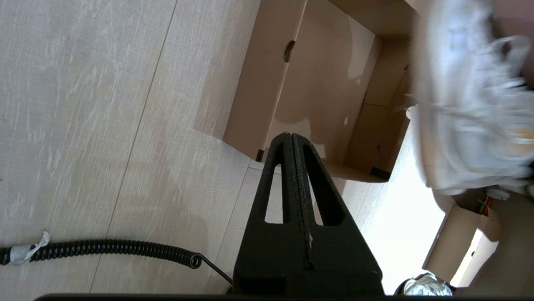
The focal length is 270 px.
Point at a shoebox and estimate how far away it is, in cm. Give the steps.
Position in the image: (464, 248)
Edges: (448, 282), (479, 214)
Span in the image = sqrt((479 - 448)^2 + (282 - 214)^2) = 75 px
True span ≈ 27.6 cm
Depth = focal length * true span / span in the image = 270 * 27.6 / 75 = 99.4 cm
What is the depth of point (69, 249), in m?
0.356
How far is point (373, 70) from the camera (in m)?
0.599
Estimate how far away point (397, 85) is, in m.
0.552
